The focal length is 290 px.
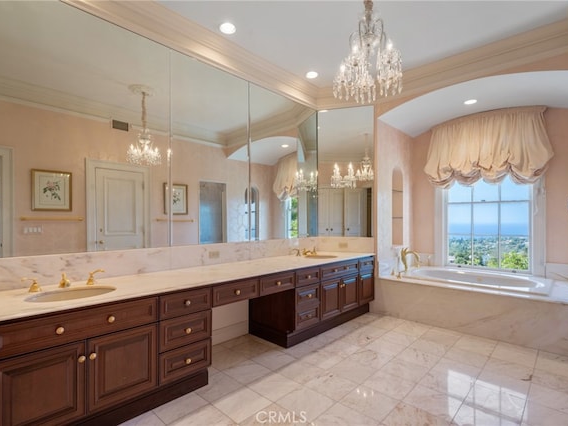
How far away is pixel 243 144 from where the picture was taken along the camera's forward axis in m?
3.15

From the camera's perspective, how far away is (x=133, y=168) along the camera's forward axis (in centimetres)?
232

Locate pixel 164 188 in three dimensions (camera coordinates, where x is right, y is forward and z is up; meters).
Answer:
(-1.04, 2.50, 0.21)

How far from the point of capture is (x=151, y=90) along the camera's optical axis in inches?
94.9

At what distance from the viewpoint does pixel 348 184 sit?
161 inches

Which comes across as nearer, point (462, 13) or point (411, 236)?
point (462, 13)

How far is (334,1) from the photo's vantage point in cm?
230

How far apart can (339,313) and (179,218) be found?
2.02 meters

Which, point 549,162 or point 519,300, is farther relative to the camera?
point 549,162

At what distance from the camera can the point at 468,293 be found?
3214mm

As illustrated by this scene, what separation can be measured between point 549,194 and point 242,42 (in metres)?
4.05

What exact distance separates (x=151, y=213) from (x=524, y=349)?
366cm

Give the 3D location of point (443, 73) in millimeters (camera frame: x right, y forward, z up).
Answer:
(1778, 3306, 1561)

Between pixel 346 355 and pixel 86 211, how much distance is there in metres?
2.48

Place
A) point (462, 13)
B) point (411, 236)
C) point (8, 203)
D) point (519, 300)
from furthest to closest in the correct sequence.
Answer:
point (411, 236)
point (519, 300)
point (462, 13)
point (8, 203)

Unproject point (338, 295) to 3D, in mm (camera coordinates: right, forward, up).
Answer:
(607, 3288, -925)

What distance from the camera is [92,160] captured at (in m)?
2.11

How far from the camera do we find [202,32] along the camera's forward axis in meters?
2.59

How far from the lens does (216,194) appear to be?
9.57 ft

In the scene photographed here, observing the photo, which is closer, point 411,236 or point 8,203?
point 8,203

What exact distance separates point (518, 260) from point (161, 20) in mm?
4979

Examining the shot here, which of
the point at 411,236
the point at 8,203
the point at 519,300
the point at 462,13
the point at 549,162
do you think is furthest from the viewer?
the point at 411,236

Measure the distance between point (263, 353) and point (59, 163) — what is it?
2.27 meters
